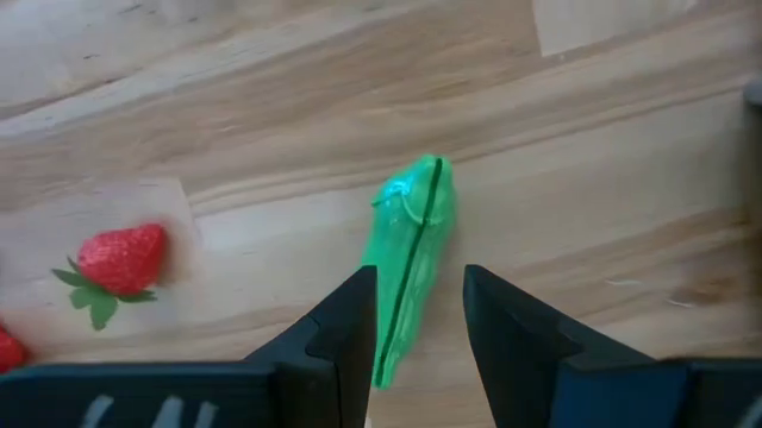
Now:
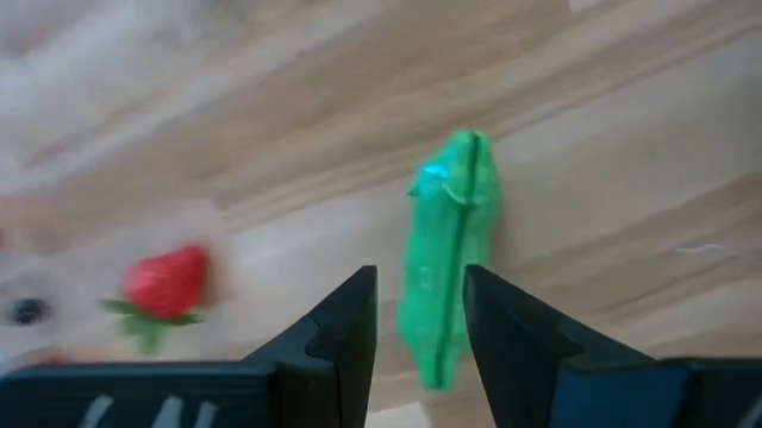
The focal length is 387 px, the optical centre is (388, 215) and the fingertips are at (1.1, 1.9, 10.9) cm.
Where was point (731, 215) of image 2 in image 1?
[652, 258]
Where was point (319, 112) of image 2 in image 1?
[297, 111]
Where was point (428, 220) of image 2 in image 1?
[387, 231]
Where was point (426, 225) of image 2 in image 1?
[385, 236]
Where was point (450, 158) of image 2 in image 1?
[413, 179]
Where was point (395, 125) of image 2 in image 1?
[368, 136]
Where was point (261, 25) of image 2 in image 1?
[249, 22]
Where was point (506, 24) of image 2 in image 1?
[483, 57]
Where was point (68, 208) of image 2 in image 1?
[23, 171]
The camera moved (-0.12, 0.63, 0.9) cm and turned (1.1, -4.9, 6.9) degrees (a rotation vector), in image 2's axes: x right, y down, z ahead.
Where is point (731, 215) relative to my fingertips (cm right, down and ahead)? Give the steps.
Match in image 1: (652, 258)
Lens distortion: small
Without the rotation = (652, 258) rotated by (-1.1, 4.9, -6.9) degrees = (708, 232)
Disparity in x = 708 - 731 = -23 px
Pixels from centre = 708 - 388 = 320 px
Depth = (focal length * move right - pixels from centre * move ahead) / disparity = (387 * (-0.12) - 320 * 0.9) / (-23) = (-46.44 - 288) / (-23) = -334.44 / (-23) = 14.5 cm
Right of the camera = (x - centre x) * depth / focal length = (731 - 388) * 14.5 / 387 = 12.9 cm
Down from the camera = (y - centre y) * depth / focal length = (215 - 215) * 14.5 / 387 = 0.0 cm
From the fingertips = (right, down, depth) - fingertips = (12.9, 0.0, 14.5) - (1.1, 1.9, 10.9) = (11.8, -1.9, 3.6) cm
Between the fingers? no
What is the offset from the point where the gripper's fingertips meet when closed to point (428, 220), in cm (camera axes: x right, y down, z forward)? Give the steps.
Match in image 1: (387, 231)
Lens distortion: small
Without the rotation = (387, 231) rotated by (-1.1, 4.9, -6.9) degrees = (422, 237)
Disparity in y = 237 - 220 = 17 px
Pixels from centre = 237 - 215 = 22 px
Depth = (focal length * move down - pixels from centre * move ahead) / disparity = (387 * 0.63 - 22 * 0.9) / 17 = (243.81 - 19.8) / 17 = 224.01 / 17 = 13.2 cm
Right of the camera = (x - centre x) * depth / focal length = (428 - 388) * 13.2 / 387 = 1.4 cm
Down from the camera = (y - centre y) * depth / focal length = (220 - 215) * 13.2 / 387 = 0.2 cm
From the fingertips = (right, down, depth) - fingertips = (1.4, 0.2, 13.2) - (1.1, 1.9, 10.9) = (0.3, -1.7, 2.3) cm
Between the fingers? no
